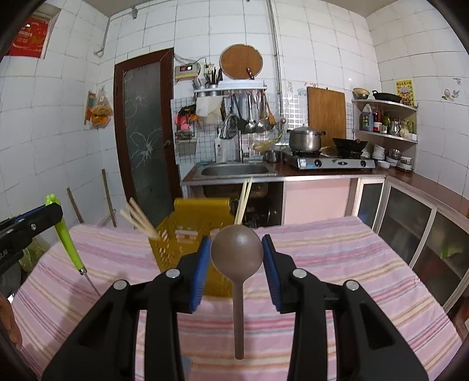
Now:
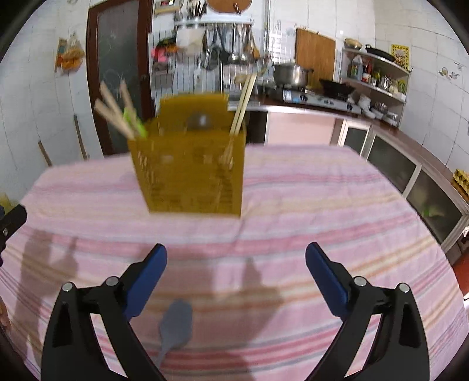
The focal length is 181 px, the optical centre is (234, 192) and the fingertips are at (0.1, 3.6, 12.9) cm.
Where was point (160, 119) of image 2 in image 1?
[176, 216]
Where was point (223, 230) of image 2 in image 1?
[223, 311]
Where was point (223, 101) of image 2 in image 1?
[225, 206]
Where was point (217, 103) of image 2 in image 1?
[221, 207]
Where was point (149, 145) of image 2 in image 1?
[166, 244]
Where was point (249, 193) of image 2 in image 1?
[251, 279]
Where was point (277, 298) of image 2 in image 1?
[256, 364]
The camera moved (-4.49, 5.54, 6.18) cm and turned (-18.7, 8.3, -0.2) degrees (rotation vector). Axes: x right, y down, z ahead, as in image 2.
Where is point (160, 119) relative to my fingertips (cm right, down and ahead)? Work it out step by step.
In image 1: (176, 216)
Lens distortion: too large to triangulate
Estimated depth ≈ 24.6 cm
Right of the camera ≈ -11.4 cm
Down from the camera ≈ -11.3 cm
From the fingertips = (right, down, depth) - fingertips = (-11.4, -11.3, 24.6) - (0.1, 3.6, 12.9) = (-11.5, -14.9, 11.7) cm
Is that point where the fingertips would close? no
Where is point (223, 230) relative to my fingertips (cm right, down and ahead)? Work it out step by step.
In image 1: (223, 311)
Lens distortion: large, but it mostly cancels out here
With the camera's turn undone = (223, 311) rotated by (18.7, -8.3, 0.2) degrees = (199, 240)
Parallax in x = 199 - 223 = -24 px
Pixels from centre = 199 - 234 = -35 px
Depth = (focal length × move right - pixels from centre × move ahead) / parallax = (181 × (-4.49) - (-35) × 6.18) / (-24) = (-812.69 - (-216.3)) / (-24) = -596.39 / (-24) = 24.8 cm
Right of the camera = (x - centre x) × depth / focal length = (223 - 234) × 24.8 / 181 = -1.5 cm
Down from the camera = (y - centre y) × depth / focal length = (230 - 192) × 24.8 / 181 = 5.2 cm
From the fingertips = (right, down, depth) - fingertips = (-1.5, 5.2, 24.8) - (0.1, 3.6, 12.9) = (-1.6, 1.6, 11.9) cm
Is that point where the fingertips would close? no
